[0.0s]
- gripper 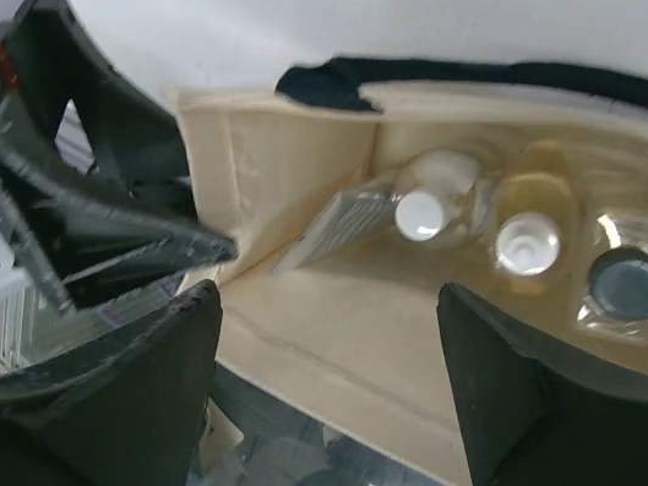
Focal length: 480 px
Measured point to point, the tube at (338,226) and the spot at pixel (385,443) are 13.0 cm apart.
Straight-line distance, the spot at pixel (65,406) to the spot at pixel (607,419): 7.2 cm.
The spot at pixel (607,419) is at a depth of 6.0 cm.
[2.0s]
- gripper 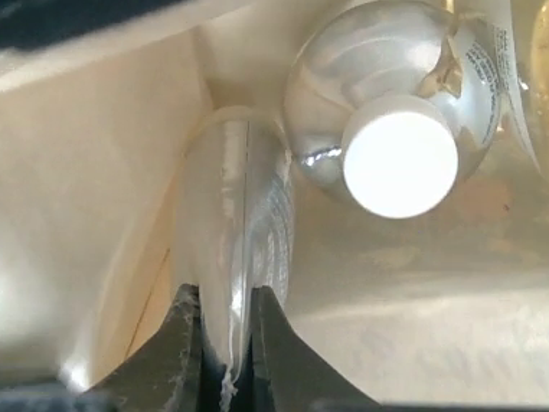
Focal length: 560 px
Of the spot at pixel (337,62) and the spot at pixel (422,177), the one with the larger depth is the spot at pixel (337,62).
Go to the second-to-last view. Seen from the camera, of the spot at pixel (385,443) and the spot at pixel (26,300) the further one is the spot at pixel (26,300).
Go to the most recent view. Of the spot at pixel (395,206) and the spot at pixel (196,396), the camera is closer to the spot at pixel (196,396).
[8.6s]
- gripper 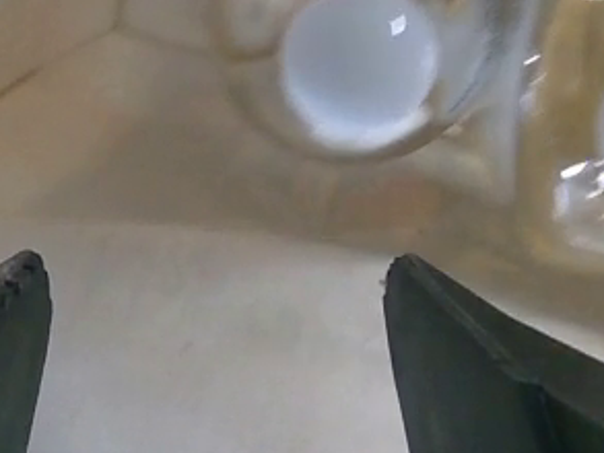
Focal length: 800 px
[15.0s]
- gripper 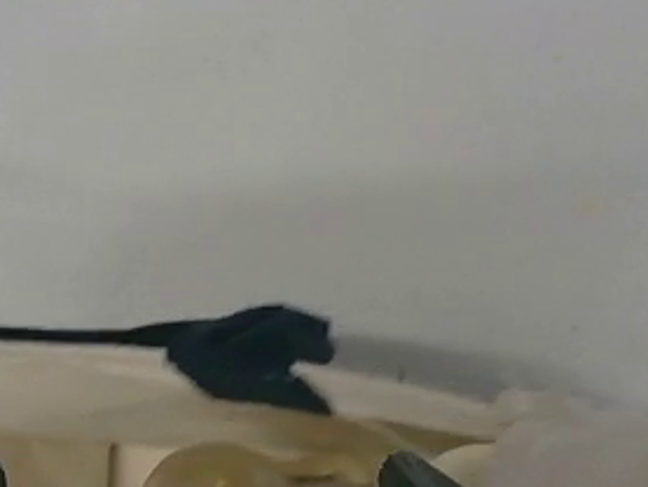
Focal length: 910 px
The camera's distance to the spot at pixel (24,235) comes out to 59.7 cm.
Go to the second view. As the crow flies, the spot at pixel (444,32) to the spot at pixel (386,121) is 5.6 cm.
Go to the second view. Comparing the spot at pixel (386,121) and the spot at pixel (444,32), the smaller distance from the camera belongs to the spot at pixel (386,121).
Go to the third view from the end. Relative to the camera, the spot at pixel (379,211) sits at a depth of 15.9 cm.
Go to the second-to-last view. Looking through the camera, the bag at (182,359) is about 17.4 cm away.
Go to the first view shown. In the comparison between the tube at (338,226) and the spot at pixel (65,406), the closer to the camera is the spot at pixel (65,406).
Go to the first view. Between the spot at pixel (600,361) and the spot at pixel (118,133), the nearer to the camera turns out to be the spot at pixel (600,361).
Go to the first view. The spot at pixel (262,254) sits 30.9 cm from the camera.
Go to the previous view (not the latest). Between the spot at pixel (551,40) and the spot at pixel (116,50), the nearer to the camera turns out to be the spot at pixel (551,40).
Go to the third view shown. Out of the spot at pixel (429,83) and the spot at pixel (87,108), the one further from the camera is the spot at pixel (87,108).
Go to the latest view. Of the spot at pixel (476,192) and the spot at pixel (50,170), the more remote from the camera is the spot at pixel (50,170).
